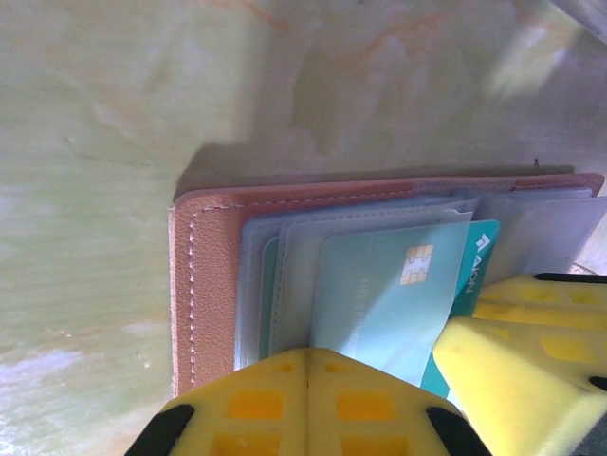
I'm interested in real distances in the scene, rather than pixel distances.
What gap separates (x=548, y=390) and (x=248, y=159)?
0.265 ft

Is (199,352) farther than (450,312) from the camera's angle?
No

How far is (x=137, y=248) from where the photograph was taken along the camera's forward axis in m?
0.07

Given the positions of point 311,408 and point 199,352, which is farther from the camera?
point 199,352

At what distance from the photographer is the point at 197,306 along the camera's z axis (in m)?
0.08

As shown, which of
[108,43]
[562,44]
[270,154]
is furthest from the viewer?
[562,44]

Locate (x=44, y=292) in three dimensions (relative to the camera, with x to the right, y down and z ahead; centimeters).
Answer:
(-4.4, 1.1, 6.3)

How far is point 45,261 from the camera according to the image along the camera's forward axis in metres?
0.06

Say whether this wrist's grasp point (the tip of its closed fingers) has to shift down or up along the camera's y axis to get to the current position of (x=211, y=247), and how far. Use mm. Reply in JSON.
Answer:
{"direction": "up", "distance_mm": 26}

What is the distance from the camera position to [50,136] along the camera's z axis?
2.12 inches

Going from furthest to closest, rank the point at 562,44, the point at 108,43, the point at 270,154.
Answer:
the point at 562,44 > the point at 270,154 > the point at 108,43

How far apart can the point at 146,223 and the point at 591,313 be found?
0.387 feet

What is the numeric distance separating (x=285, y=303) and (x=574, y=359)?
6.8 centimetres

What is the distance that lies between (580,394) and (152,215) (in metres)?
0.09

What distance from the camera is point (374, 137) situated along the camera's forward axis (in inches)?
3.32

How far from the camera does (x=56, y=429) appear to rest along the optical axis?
0.08 m

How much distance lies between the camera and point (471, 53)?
88 mm

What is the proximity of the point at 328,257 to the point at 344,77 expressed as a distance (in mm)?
38

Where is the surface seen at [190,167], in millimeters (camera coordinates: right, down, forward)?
(-20, -11, 66)

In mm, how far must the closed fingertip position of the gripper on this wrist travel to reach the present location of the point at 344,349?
10

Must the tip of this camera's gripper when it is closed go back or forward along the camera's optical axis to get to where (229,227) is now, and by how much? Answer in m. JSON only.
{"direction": "back", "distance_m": 0.022}

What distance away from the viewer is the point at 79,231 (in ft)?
0.20

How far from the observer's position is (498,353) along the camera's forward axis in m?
0.09

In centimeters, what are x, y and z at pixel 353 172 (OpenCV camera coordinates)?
(1.1, -1.3, 8.6)

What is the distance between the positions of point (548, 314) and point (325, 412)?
8.1 centimetres

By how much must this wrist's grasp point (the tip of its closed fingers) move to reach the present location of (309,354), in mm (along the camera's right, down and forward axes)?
(0, -1, -11)

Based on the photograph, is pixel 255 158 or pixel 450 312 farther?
pixel 450 312
